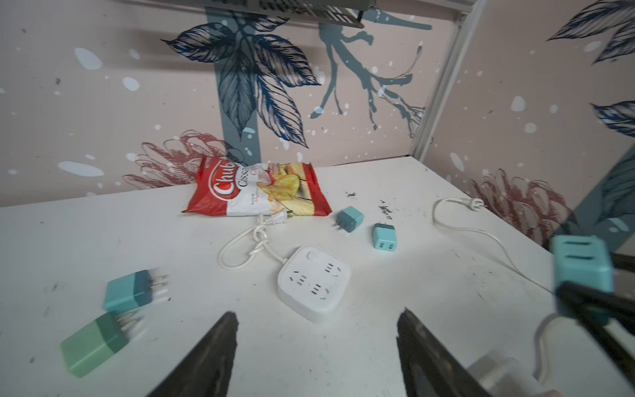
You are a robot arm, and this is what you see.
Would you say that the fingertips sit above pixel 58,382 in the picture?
yes
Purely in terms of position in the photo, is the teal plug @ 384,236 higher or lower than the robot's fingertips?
higher
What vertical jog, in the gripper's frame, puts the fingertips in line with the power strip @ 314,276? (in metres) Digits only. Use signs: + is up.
-0.170
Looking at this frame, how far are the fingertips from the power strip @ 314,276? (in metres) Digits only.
0.255
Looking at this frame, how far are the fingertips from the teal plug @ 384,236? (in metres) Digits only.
0.363
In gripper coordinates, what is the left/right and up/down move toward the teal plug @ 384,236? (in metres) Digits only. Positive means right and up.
(0.137, -0.174)
